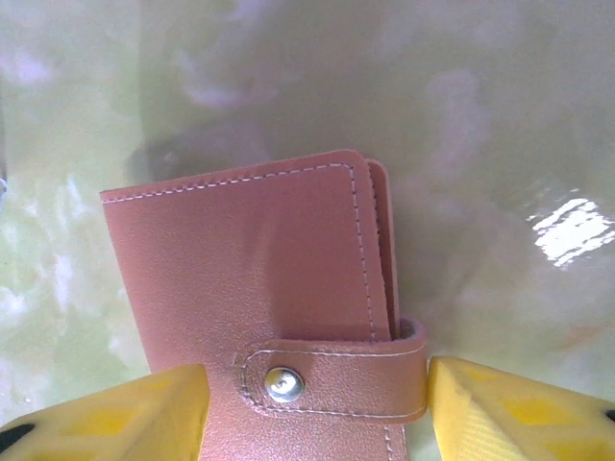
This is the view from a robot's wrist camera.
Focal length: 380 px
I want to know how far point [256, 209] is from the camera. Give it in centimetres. About 8.2cm
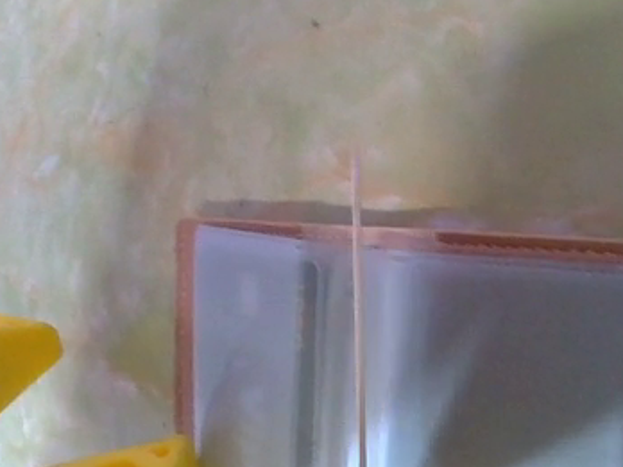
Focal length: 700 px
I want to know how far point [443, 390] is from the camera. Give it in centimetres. About 13.8cm
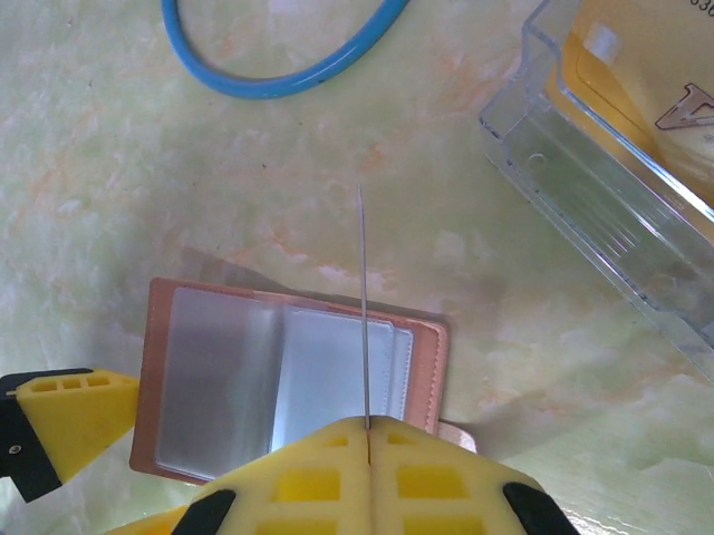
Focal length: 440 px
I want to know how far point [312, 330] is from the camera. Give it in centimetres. About 20.9cm
